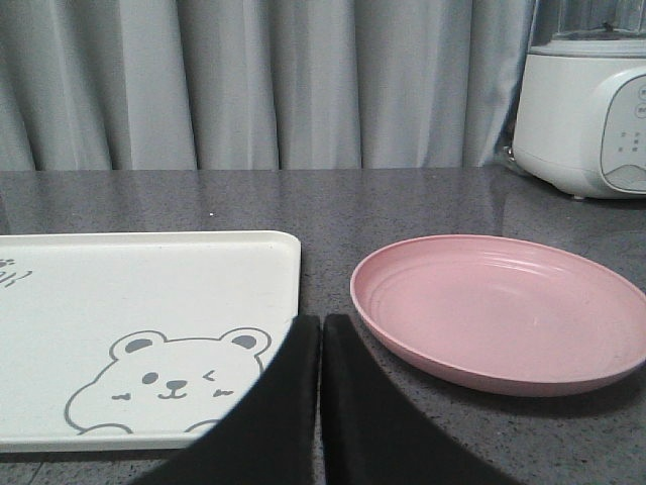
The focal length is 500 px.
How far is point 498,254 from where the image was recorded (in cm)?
42.8

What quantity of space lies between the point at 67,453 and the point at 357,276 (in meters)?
0.210

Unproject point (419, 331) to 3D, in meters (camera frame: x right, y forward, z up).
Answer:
(0.066, 0.340, -0.071)

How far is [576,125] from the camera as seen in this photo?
22.47 inches

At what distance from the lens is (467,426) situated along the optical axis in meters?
0.267

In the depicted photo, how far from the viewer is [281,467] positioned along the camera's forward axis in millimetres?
61

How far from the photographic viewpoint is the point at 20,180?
2.413ft

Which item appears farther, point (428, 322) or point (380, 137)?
point (380, 137)

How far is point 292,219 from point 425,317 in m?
0.246

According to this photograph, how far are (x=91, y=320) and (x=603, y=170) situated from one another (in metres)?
0.532

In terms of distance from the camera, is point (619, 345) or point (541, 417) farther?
point (619, 345)

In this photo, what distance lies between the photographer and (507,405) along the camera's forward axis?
0.281m

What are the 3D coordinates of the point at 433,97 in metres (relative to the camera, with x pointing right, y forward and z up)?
(0.162, 0.735, 0.190)

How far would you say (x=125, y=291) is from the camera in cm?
40.4

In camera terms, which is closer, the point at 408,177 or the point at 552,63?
the point at 552,63

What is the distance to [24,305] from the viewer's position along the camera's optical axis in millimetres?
387

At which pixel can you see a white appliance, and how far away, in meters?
[586, 111], 0.557 meters

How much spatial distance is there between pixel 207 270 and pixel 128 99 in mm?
421
